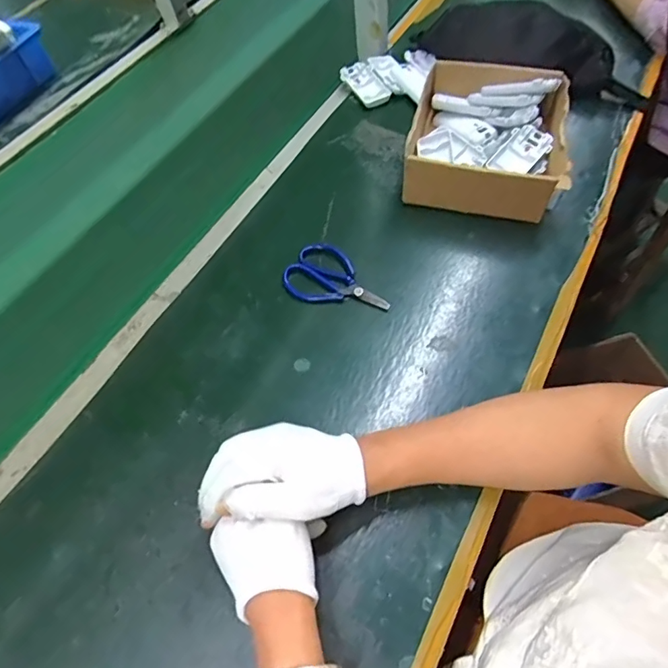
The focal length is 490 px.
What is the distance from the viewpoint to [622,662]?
0.261m

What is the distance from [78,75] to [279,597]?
0.973m

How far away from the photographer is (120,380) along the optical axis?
520 mm

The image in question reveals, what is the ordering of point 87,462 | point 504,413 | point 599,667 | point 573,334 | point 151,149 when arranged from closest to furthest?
point 599,667
point 504,413
point 87,462
point 151,149
point 573,334

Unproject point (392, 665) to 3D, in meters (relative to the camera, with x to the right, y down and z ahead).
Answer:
(0.045, 0.257, 0.377)

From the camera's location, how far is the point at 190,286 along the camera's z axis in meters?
0.561

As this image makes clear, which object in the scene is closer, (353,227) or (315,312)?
(315,312)

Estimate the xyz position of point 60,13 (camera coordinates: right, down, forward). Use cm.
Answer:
(-60.7, -71.3, 108.3)

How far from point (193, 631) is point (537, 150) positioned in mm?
637

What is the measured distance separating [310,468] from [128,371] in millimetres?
252

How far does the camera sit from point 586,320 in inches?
52.64

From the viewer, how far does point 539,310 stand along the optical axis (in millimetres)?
540

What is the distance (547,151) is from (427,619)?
53.9 cm

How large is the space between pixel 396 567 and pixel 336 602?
0.187ft

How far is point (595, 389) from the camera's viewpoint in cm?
42.4

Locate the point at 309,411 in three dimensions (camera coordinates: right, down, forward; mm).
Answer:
(-25, 77, 487)

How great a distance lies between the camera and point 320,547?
42.2 cm

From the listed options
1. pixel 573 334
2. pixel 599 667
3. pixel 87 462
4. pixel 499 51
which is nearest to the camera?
pixel 599 667

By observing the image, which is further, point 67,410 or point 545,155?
point 545,155

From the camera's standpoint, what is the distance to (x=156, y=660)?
1.270ft

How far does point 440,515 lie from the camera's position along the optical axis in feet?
1.412

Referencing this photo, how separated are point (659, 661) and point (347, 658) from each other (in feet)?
0.721

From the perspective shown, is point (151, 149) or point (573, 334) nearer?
point (151, 149)
